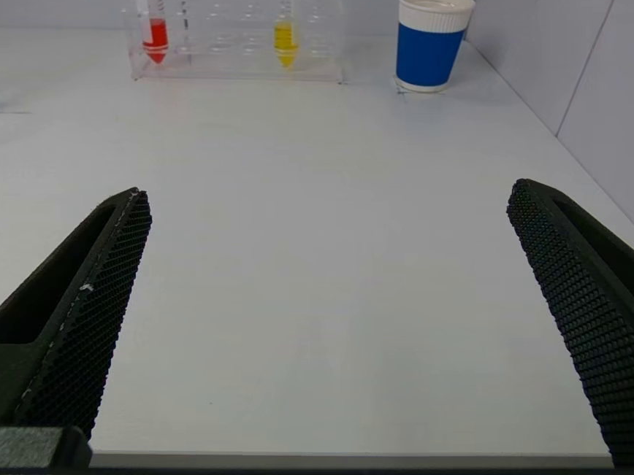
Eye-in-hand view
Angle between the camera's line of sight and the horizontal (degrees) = 41
